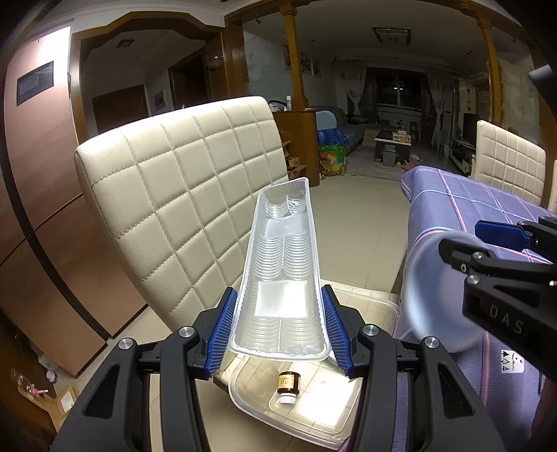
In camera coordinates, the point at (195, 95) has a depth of 2.71 m.
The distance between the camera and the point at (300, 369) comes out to 0.40 m.
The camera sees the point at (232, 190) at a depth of 0.36 m.
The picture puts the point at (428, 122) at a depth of 3.99 m.
